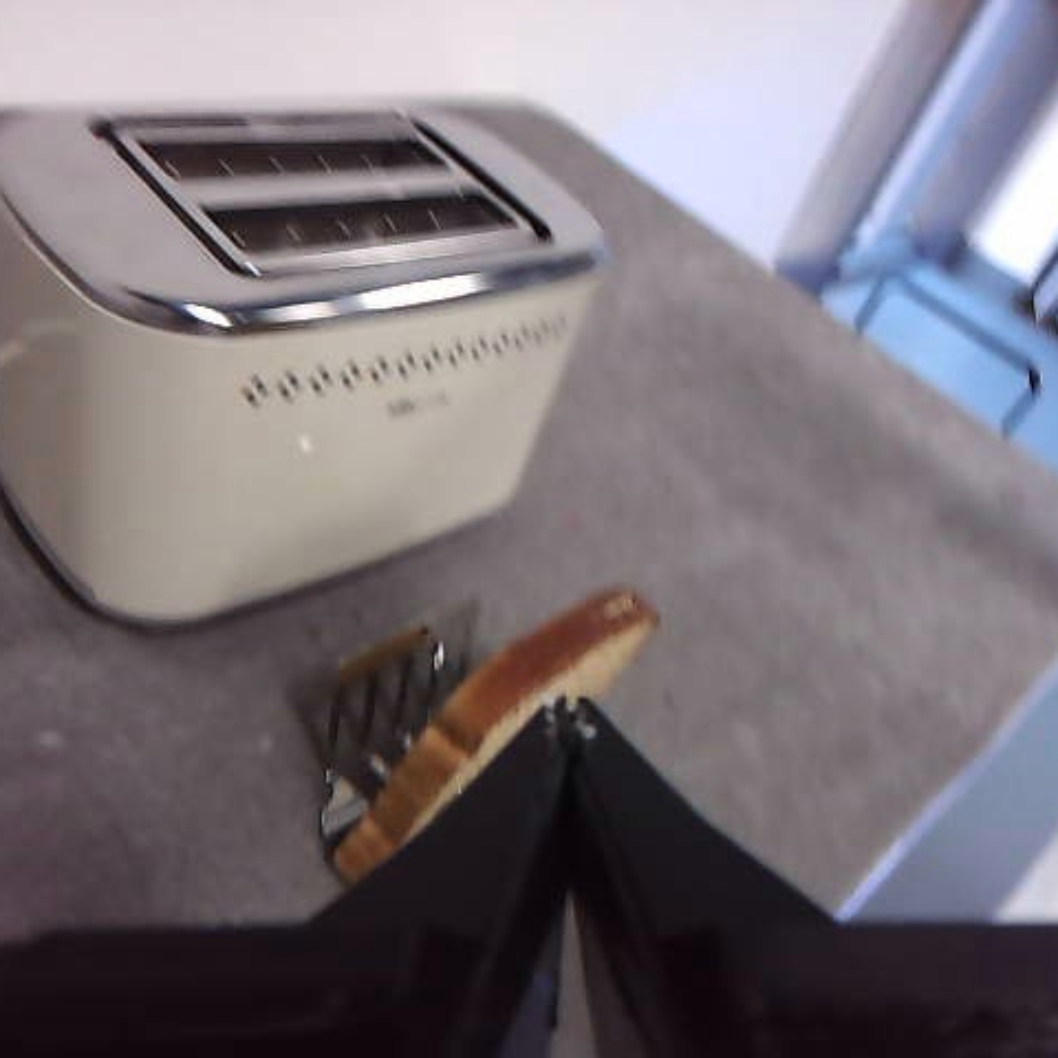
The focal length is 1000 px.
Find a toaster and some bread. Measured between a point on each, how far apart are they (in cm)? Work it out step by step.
Toaster: at (283, 331), depth ≈ 35.4 cm
Bread: at (583, 649), depth ≈ 32.5 cm
Gap across the image ≈ 15.2 cm
Depth gap = 35.4 − 32.5 = 2.9 cm
Distance = √(gap across the image² + depth gap²) = √(15.2² + 2.9²) = 15.5 cm
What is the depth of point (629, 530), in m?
0.620
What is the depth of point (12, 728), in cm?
40.1
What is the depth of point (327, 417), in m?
0.399
